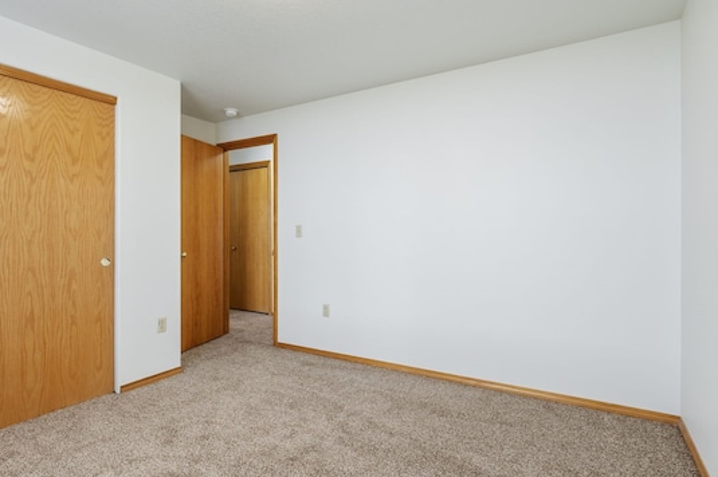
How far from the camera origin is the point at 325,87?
10.8 feet

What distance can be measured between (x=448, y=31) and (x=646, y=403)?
8.17 ft

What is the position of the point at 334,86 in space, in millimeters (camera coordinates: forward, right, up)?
(3276, -205, 1262)

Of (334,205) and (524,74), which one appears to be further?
(334,205)

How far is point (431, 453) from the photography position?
200 centimetres

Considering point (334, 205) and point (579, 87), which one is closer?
point (579, 87)

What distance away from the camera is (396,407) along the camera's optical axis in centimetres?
252

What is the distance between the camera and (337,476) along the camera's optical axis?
1796 mm

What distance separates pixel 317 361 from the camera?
344 cm

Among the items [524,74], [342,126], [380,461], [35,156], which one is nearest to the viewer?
[380,461]

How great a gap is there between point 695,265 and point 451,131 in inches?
65.1

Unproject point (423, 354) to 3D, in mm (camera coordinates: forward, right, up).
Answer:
(3142, 497, -906)

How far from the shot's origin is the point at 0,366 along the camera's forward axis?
7.10 feet

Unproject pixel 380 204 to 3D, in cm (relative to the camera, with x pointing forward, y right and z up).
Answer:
(332, 17, 29)

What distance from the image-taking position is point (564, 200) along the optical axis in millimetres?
2626

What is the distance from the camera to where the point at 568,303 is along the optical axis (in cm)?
262

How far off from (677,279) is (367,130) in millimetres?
2328

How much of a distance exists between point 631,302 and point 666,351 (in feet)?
1.04

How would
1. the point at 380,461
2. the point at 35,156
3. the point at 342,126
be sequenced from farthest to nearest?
the point at 342,126 → the point at 35,156 → the point at 380,461

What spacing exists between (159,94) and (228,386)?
7.35 ft

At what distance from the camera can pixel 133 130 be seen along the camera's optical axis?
9.08 feet

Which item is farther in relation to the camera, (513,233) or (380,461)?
(513,233)

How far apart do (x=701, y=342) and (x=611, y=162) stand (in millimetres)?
1101
